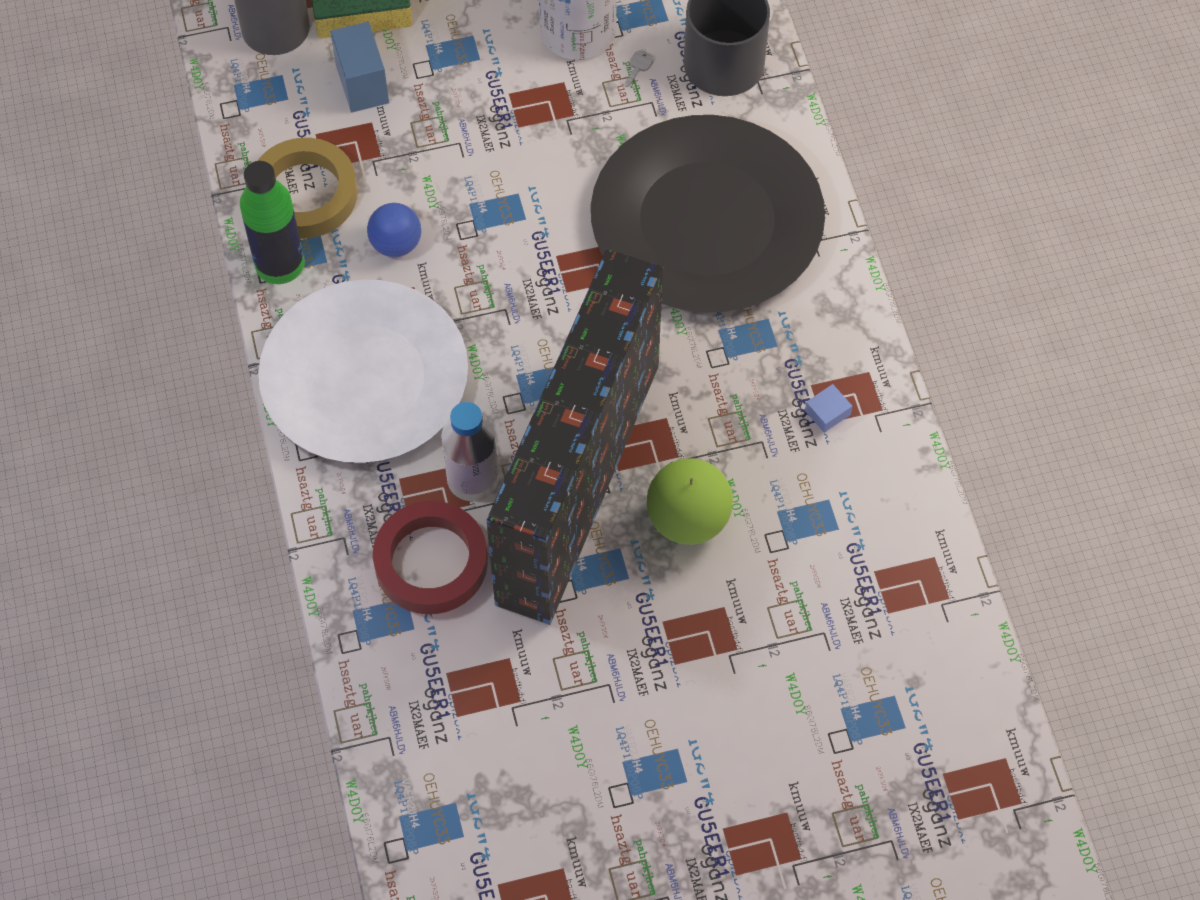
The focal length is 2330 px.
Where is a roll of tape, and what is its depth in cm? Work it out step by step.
Position in the image: (424, 519)
Opposite edges: (373, 557), (487, 557)
Size in pixels = 487 - 373 = 114 px
Physical size ≈ 10.9 cm
Depth = focal length · physical size / size in pixels = 2330 · 10.9 / 114 = 222.8 cm
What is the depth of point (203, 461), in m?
3.048
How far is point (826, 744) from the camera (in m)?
2.172
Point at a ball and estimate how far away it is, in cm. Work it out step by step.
Position in the image: (394, 229)
Opposite edges: (367, 230), (421, 230)
Size in pixels = 421 - 367 = 54 px
Physical size ≈ 5.5 cm
Depth = focal length · physical size / size in pixels = 2330 · 5.5 / 54 = 237.3 cm
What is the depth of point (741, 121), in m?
2.472
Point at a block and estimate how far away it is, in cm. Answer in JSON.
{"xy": [828, 408], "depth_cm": 231.3}
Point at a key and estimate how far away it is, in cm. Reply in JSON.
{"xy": [639, 64], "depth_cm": 252.3}
